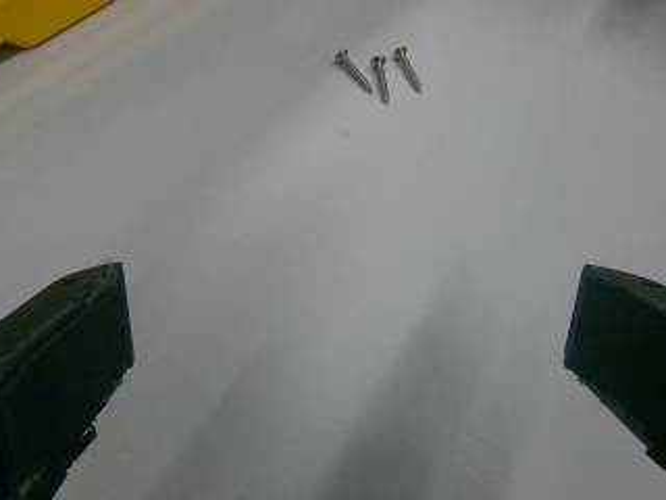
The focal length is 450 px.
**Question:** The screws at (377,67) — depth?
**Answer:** around 8.1 in

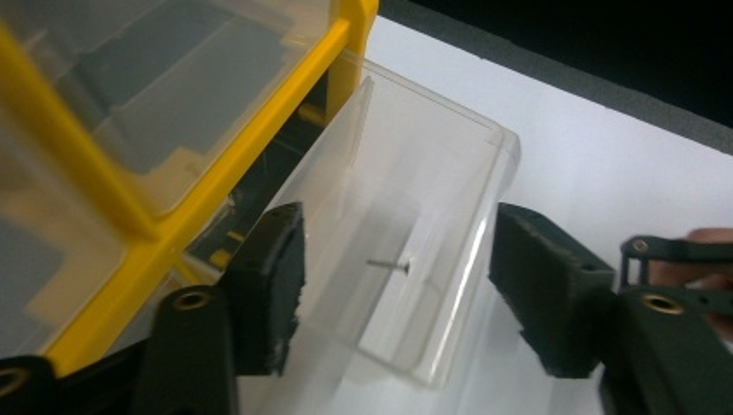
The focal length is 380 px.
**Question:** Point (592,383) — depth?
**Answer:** around 8.8 in

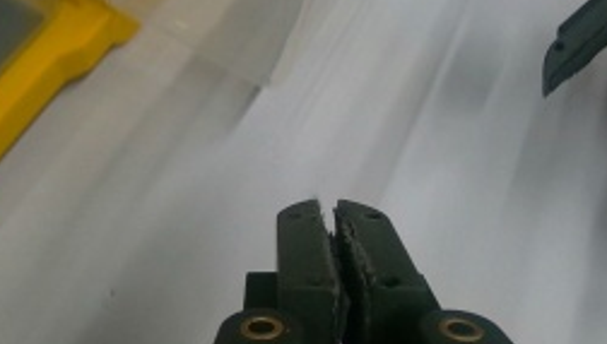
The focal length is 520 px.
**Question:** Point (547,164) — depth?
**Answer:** around 9.4 in

